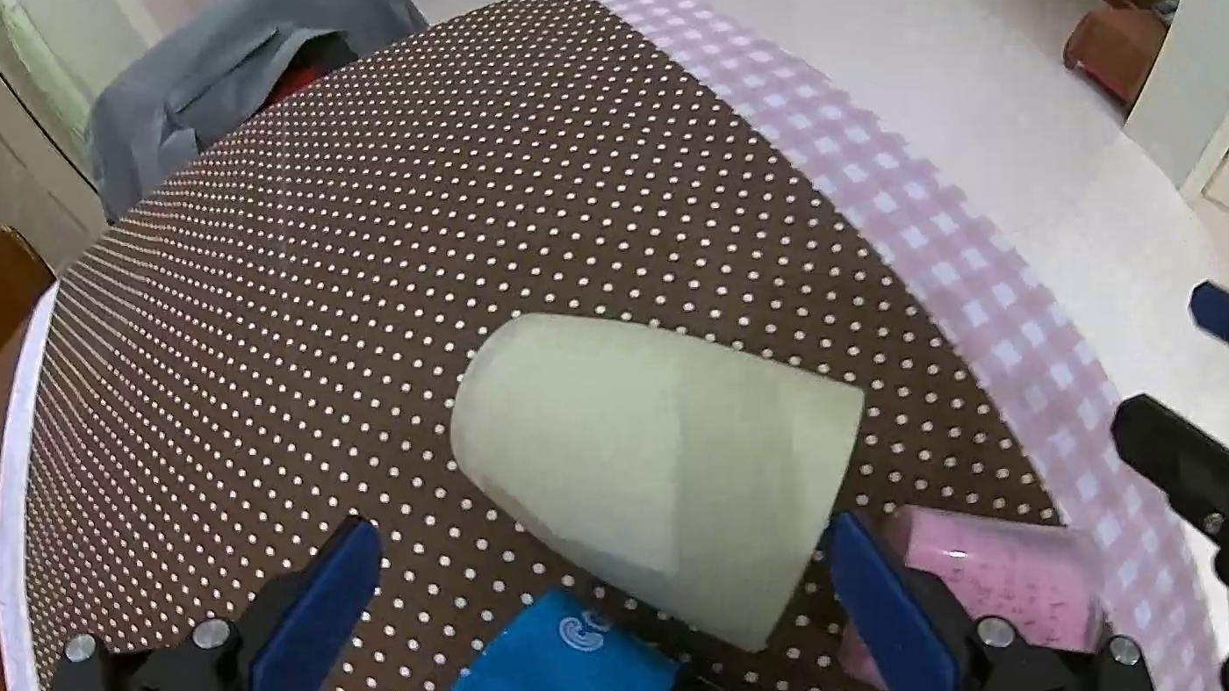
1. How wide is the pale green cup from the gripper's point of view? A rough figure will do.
0.07 m.
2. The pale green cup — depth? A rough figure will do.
0.12 m.
